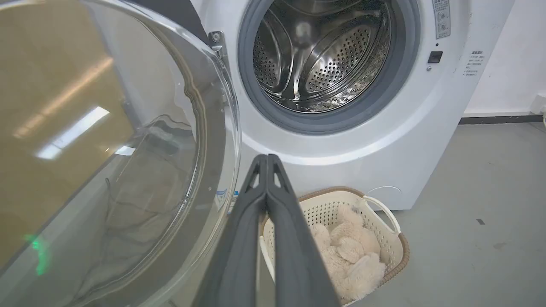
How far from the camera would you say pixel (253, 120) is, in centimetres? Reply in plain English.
The distance between the lens and pixel (253, 120) is 48.8 centimetres.
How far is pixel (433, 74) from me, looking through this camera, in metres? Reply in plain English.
The camera is separated from pixel (433, 74) by 0.414 metres.
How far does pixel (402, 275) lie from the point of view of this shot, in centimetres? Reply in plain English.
The camera sees pixel (402, 275) at a depth of 53.4 centimetres.
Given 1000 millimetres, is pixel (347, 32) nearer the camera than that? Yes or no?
yes
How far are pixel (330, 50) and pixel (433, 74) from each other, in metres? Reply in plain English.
The real-world distance between pixel (330, 50) and pixel (433, 74) is approximately 0.402 metres.
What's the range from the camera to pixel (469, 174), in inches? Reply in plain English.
The distance from the camera to pixel (469, 174) is 31.1 inches.
